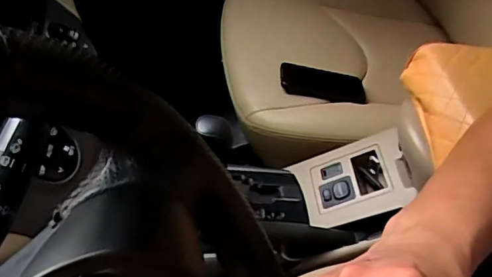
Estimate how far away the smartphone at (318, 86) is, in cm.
87.3
